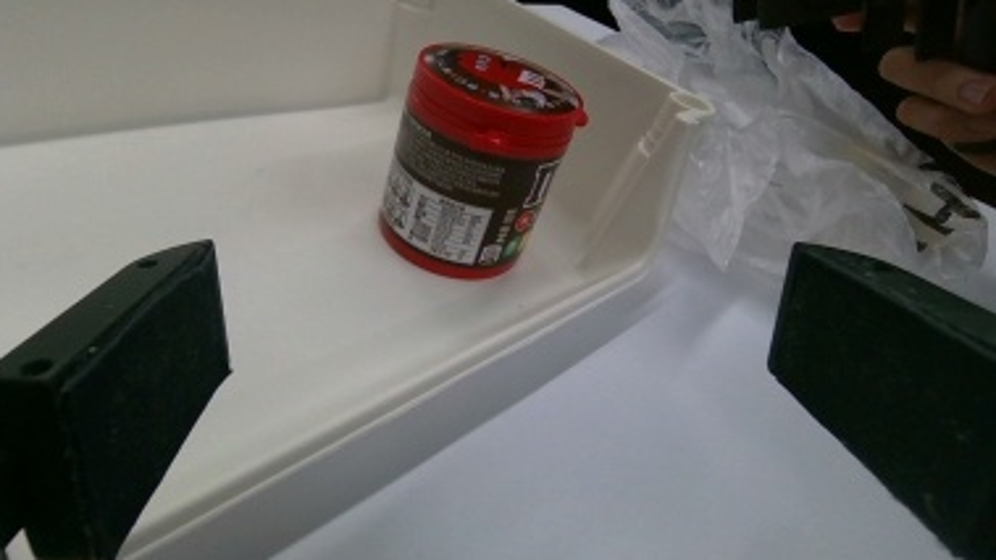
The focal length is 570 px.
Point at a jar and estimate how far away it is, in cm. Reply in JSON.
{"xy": [479, 161], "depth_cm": 20.2}
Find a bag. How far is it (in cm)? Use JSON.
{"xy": [773, 161], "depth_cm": 23.9}
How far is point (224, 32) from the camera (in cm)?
26.5
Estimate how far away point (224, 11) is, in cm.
26.1
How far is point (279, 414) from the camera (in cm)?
16.5
